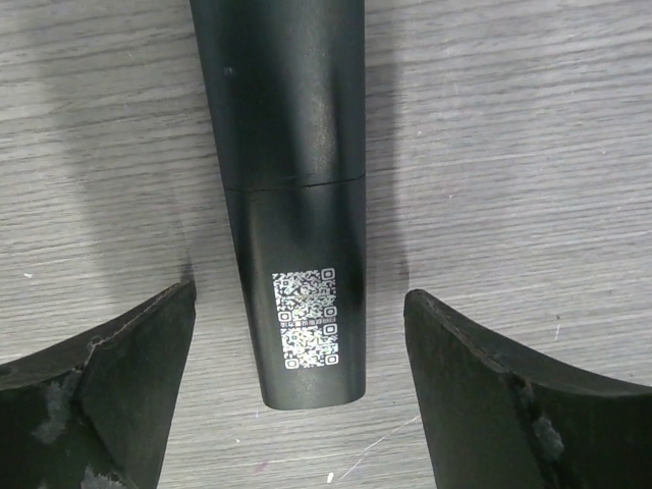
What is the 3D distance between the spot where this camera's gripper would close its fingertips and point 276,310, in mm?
13

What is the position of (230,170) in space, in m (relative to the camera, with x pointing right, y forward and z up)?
(-0.025, 0.117, 0.020)

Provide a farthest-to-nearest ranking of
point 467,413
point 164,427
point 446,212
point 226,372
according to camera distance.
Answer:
point 226,372, point 446,212, point 164,427, point 467,413

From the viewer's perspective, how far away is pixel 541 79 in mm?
126

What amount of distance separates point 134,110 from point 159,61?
0.049 feet

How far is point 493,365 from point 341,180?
61mm

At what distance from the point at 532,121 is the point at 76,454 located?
0.138 metres

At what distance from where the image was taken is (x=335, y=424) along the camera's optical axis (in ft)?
0.641

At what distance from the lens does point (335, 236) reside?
5.03 inches

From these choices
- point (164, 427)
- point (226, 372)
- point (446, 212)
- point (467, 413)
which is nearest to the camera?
point (467, 413)

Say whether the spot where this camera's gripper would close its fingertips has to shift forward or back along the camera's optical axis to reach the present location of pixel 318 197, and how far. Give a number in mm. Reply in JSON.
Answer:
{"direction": "back", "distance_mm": 28}

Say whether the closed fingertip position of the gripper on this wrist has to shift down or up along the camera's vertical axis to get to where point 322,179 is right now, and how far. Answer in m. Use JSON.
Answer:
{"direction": "up", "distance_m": 0.035}

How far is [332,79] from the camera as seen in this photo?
107mm

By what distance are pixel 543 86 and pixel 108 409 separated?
0.444 feet

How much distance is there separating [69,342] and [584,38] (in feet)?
0.487

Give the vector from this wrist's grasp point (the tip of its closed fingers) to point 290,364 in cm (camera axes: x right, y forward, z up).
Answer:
(-0.2, 0.2, -2.4)

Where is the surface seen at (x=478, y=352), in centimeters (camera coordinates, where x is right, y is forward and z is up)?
(3.0, 8.8, -2.2)

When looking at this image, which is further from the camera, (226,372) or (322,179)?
(226,372)

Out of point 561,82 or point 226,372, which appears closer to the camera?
point 561,82

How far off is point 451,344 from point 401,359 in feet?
0.275

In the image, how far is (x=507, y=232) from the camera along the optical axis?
0.497 ft

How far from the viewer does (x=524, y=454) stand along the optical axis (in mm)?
67

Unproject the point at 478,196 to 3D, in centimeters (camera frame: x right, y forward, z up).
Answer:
(4.8, 14.3, 1.5)

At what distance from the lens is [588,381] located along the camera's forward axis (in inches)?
2.92

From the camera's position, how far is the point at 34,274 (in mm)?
140

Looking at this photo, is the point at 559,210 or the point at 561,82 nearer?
the point at 561,82

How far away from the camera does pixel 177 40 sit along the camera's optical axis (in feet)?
0.360
